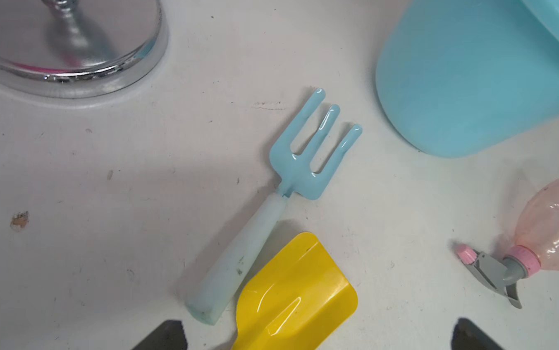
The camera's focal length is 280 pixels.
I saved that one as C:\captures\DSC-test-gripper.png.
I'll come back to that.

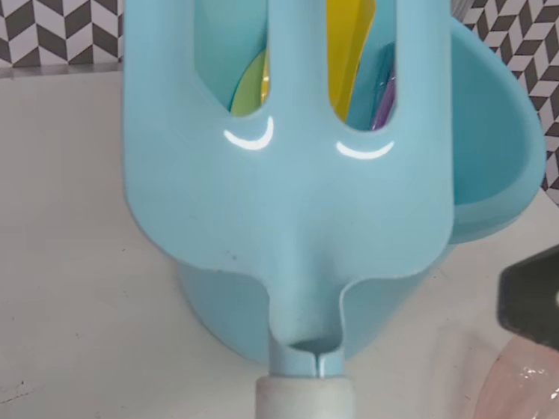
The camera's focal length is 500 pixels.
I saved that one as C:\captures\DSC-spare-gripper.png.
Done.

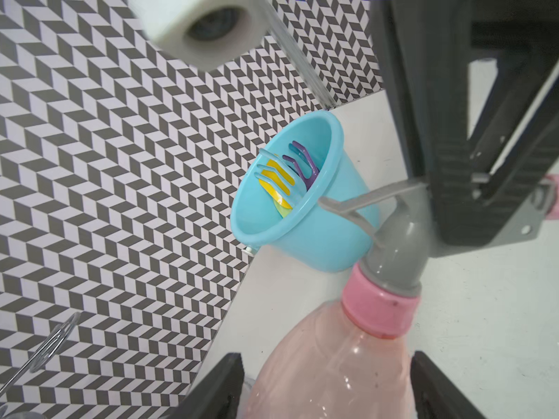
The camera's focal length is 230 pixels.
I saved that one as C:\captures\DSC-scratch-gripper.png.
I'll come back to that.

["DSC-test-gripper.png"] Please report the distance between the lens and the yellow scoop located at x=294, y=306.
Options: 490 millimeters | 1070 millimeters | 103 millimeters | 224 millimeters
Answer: 224 millimeters
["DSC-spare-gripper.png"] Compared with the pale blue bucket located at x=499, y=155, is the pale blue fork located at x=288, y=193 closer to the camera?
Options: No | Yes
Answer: Yes
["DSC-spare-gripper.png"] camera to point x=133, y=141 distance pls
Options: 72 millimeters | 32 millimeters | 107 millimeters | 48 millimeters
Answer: 107 millimeters
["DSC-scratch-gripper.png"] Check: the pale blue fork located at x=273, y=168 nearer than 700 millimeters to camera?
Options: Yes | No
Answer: Yes
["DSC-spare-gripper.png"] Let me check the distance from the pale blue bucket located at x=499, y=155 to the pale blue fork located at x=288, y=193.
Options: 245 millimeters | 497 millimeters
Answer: 245 millimeters
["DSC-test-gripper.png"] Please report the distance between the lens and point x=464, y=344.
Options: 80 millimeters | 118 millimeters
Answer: 80 millimeters
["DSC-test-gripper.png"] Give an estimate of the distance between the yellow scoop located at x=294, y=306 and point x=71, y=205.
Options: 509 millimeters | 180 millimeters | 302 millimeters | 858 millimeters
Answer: 180 millimeters
